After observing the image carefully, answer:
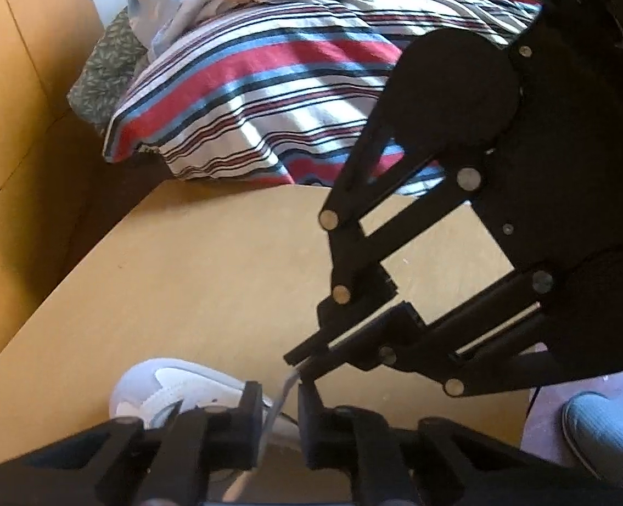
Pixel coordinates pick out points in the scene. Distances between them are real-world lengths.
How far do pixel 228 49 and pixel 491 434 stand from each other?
0.449 metres

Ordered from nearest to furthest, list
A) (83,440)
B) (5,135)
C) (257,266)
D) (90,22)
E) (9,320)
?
(83,440)
(257,266)
(9,320)
(5,135)
(90,22)

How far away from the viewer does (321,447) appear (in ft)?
0.316

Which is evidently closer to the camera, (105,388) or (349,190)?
(349,190)

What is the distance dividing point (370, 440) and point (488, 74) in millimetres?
98

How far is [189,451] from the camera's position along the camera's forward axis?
7.8 cm

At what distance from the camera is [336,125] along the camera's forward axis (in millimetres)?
498

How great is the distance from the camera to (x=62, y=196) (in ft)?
2.907

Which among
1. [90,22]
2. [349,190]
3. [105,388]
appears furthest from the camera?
[90,22]

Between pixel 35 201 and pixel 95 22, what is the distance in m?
1.078

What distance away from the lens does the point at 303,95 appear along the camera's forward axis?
18.46 inches

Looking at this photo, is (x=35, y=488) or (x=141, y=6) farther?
(x=141, y=6)

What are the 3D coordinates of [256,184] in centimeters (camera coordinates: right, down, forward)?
(-7.1, -9.0, 53.2)

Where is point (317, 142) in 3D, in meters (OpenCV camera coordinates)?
(0.009, -0.138, 0.500)

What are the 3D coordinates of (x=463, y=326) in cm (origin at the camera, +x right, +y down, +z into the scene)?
(4.9, 2.3, 12.6)

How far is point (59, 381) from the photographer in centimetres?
33.3

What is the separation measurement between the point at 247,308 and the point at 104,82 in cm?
77.3

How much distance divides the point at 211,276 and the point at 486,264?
0.269m

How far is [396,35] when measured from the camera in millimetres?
469

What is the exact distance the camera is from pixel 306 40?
17.39 inches

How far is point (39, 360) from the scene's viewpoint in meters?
0.359

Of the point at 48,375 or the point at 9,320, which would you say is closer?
the point at 48,375

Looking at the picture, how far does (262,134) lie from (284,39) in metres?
0.120
